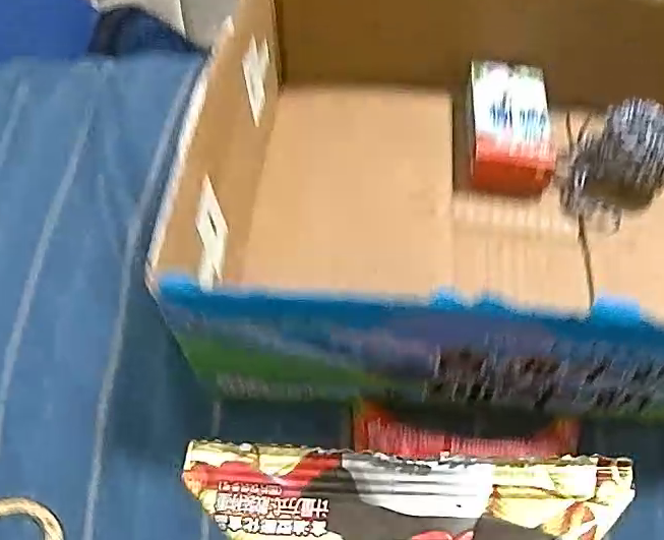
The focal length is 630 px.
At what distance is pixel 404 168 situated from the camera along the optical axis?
39.6 centimetres

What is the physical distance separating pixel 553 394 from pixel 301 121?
0.810 ft

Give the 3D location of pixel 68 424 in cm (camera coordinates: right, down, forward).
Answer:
(-14.5, 7.6, 31.2)

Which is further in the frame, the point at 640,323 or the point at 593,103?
the point at 593,103

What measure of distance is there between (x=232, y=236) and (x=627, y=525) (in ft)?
0.850

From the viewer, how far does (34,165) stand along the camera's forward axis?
410mm

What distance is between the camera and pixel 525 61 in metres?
0.408

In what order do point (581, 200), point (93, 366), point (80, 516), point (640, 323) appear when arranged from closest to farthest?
point (640, 323)
point (80, 516)
point (93, 366)
point (581, 200)

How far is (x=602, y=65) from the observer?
1.300 feet

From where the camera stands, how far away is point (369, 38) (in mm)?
412

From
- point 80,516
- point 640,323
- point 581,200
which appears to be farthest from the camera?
point 581,200

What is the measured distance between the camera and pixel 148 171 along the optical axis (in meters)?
0.401

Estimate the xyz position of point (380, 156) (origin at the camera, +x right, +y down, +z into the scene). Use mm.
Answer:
(30, -75, 402)

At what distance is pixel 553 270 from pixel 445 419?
120 mm

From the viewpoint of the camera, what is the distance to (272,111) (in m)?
0.413

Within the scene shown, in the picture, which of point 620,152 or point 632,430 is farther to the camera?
point 620,152

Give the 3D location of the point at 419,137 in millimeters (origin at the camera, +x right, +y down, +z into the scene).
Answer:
(56, -90, 410)

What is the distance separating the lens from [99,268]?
363mm

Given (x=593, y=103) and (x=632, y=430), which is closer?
(x=632, y=430)

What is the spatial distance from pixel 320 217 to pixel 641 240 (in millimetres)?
200

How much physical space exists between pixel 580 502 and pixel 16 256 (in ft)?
1.224

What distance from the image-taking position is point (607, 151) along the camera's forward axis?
35.8 centimetres

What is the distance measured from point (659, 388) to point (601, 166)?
6.28 inches
